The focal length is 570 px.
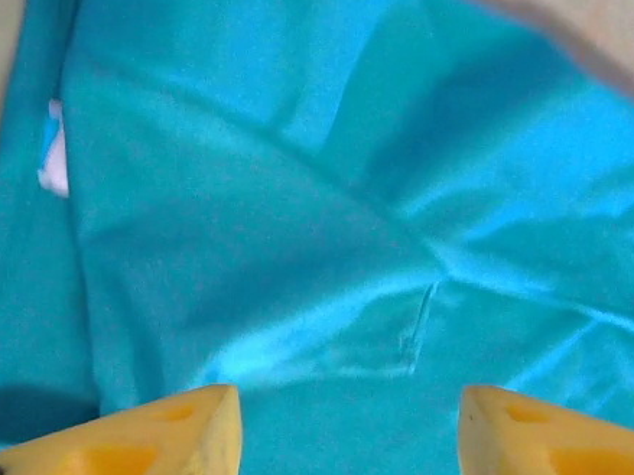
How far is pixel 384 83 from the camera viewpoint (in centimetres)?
20.7

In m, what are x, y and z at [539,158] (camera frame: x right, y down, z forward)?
(0.093, -0.033, 0.231)

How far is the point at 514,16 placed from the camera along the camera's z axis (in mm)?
236

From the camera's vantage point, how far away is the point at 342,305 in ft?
0.704

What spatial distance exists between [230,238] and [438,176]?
0.085 metres

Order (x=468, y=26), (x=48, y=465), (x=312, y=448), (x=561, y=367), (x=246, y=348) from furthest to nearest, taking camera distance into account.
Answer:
(x=561, y=367) > (x=312, y=448) > (x=468, y=26) > (x=246, y=348) > (x=48, y=465)

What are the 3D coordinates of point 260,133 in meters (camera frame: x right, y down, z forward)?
(-0.018, -0.034, 0.184)

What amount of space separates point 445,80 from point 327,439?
0.160 meters

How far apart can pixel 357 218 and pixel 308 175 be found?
0.99 inches

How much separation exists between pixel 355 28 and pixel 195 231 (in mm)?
88

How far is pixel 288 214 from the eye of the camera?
198mm

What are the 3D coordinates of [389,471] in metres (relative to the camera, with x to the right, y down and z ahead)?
(0.034, 0.109, 0.272)

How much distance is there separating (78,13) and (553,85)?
0.176m

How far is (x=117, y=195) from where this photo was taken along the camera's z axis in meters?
0.178

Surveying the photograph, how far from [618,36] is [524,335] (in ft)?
0.512

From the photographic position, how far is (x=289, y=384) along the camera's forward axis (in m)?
0.235

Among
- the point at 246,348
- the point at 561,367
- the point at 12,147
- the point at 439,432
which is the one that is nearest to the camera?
the point at 12,147

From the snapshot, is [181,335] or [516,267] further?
[516,267]

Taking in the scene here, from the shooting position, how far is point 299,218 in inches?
7.88

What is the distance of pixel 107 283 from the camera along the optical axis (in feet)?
0.606

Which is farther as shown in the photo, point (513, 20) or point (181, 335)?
point (513, 20)

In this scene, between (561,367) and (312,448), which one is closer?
(312,448)

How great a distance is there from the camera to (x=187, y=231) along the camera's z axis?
188 mm
